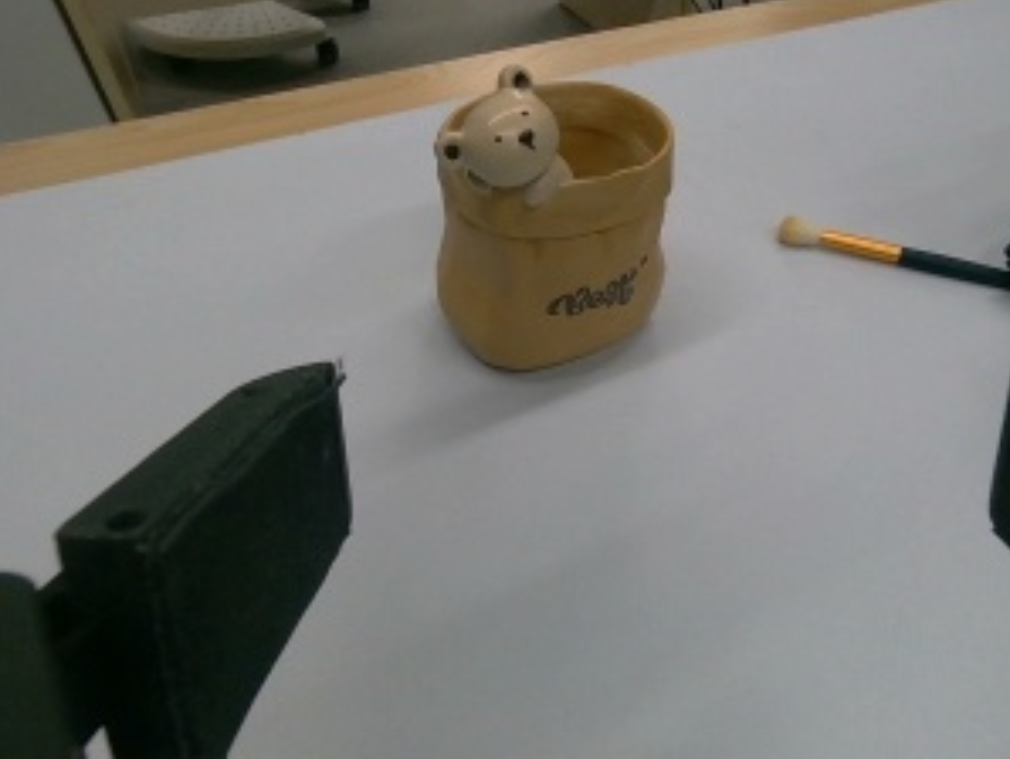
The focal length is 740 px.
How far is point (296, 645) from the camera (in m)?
0.193
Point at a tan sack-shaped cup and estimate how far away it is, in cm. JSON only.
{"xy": [516, 262], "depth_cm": 23.3}
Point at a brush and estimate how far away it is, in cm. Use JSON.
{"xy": [801, 235], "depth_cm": 32.6}
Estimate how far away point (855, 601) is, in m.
0.208
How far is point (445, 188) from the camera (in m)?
0.236
